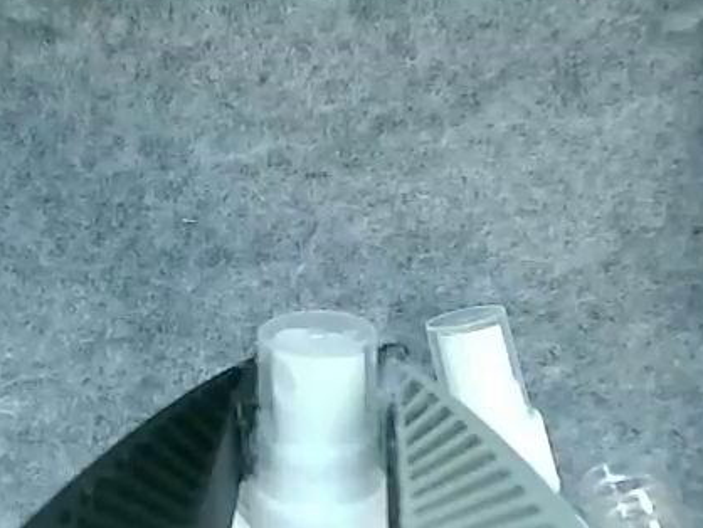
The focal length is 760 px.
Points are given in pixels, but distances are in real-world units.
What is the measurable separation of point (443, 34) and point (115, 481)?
0.12m

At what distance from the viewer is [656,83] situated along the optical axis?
16.8 cm

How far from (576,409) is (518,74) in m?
0.08

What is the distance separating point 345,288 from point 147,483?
83 millimetres

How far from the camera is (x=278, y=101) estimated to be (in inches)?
6.71

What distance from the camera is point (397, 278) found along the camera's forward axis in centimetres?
17.5

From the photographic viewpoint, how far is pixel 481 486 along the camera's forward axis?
101 mm

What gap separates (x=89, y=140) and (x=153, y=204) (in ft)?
0.07

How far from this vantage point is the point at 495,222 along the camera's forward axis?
0.17 metres

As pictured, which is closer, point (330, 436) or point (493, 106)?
point (330, 436)

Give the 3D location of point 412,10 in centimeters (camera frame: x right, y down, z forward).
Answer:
(1.3, -5.5, 16.8)

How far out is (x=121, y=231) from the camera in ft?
0.57

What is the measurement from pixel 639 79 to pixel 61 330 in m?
0.14

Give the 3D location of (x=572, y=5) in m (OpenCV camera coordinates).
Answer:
(0.047, -0.055, 0.167)

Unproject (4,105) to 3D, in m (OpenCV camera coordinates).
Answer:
(-0.081, -0.037, 0.172)

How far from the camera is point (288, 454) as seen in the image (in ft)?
0.42

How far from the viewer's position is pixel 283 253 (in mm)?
175

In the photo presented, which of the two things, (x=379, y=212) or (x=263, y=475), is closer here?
(x=263, y=475)

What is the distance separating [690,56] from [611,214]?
0.04 m

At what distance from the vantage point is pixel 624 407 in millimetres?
177
